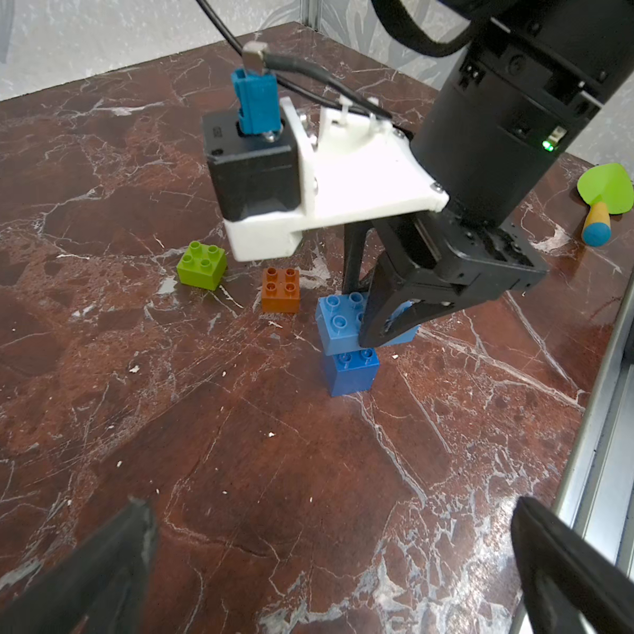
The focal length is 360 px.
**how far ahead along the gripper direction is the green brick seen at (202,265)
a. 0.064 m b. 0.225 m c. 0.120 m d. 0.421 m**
b

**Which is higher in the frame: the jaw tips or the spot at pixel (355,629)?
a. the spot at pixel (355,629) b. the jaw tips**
b

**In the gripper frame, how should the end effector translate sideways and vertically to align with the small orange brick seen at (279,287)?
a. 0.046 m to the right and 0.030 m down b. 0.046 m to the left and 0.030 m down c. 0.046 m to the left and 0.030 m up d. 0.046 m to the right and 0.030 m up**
b

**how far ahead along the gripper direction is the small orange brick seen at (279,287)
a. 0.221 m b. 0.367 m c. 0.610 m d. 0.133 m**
a

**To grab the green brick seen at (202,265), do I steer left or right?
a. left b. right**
a

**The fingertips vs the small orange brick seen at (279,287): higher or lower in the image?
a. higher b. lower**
b

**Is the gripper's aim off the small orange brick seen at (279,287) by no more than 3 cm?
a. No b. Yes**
a

